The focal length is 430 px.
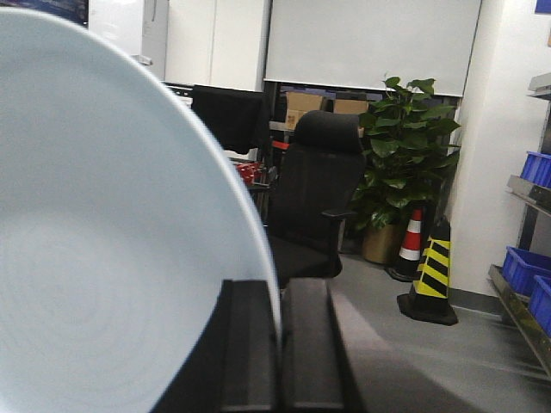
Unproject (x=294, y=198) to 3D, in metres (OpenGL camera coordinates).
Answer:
(0.098, -0.031, -2.201)

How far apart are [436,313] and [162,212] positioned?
2675 millimetres

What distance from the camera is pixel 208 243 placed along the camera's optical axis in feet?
0.42

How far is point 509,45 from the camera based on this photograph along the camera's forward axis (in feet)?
8.31

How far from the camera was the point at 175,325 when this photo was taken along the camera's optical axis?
5.39 inches

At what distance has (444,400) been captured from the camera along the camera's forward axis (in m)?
0.07

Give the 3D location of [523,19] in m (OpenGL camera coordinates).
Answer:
(1.436, 1.005, -2.484)

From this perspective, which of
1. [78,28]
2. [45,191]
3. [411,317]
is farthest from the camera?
[411,317]

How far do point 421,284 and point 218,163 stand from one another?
269.6 cm

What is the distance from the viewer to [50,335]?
151mm

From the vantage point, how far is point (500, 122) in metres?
2.60

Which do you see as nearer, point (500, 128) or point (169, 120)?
point (169, 120)

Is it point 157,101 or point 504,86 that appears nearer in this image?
point 157,101

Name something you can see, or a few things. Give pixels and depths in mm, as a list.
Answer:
- plate [112,258]: 144 mm

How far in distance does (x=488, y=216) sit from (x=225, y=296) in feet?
9.59

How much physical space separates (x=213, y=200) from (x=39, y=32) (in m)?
0.07

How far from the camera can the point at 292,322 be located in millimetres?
93

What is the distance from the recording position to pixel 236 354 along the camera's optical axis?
81 mm
